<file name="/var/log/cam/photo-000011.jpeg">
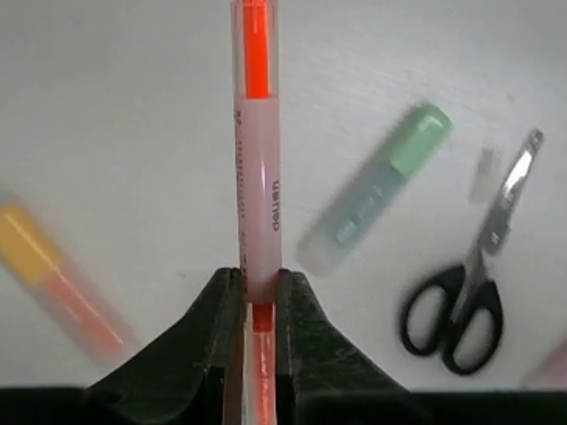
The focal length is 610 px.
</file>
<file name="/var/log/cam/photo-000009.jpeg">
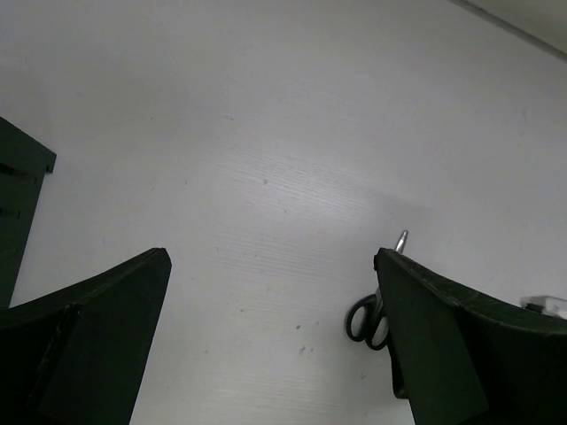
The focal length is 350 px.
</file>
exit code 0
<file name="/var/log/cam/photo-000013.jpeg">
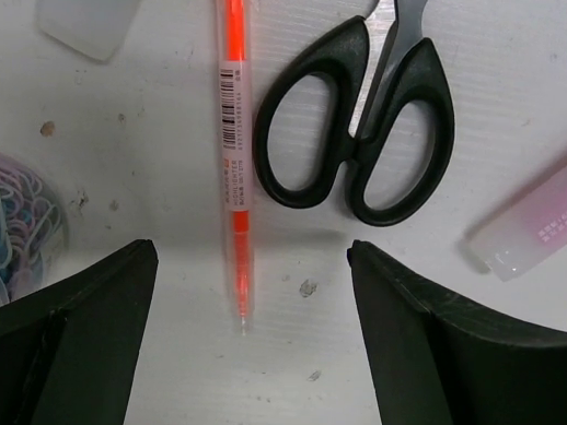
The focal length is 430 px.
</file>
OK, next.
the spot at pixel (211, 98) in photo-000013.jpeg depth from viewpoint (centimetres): 13.5
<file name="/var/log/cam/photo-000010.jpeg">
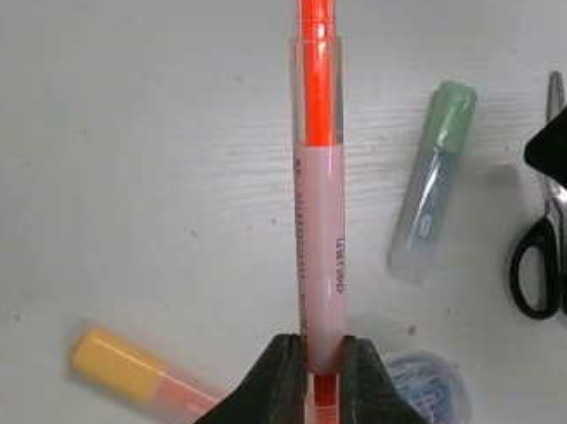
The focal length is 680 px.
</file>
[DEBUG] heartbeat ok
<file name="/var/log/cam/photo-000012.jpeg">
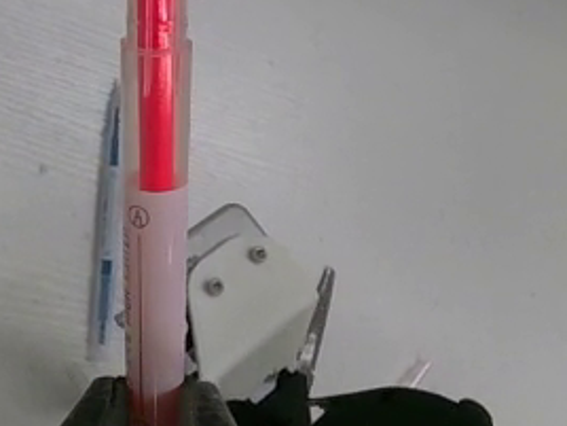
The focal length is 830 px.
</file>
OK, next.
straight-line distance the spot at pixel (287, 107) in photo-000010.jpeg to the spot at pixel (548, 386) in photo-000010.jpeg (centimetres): 22.1
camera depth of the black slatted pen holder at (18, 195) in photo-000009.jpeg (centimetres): 27.7
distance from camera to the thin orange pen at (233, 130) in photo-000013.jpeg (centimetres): 13.5
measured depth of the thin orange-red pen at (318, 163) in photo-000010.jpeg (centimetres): 13.1
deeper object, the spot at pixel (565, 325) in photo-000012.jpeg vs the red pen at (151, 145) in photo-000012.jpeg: spot at pixel (565, 325) in photo-000012.jpeg
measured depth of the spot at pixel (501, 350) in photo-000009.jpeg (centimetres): 6.5
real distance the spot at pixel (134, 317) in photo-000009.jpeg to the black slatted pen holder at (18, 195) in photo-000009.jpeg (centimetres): 23.6
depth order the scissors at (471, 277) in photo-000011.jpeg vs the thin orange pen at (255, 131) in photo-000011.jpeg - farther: scissors
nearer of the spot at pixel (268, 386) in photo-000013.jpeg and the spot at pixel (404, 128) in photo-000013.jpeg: spot at pixel (404, 128) in photo-000013.jpeg
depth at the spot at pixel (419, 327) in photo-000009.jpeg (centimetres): 10.5
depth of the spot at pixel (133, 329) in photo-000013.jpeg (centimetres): 12.6
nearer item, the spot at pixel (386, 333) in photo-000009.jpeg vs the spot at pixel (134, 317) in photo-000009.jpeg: spot at pixel (134, 317) in photo-000009.jpeg
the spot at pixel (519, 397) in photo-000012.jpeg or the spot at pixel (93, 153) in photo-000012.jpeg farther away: spot at pixel (519, 397) in photo-000012.jpeg
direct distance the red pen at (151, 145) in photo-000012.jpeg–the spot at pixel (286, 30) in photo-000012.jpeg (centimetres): 38.0
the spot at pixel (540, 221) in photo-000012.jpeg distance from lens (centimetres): 59.7
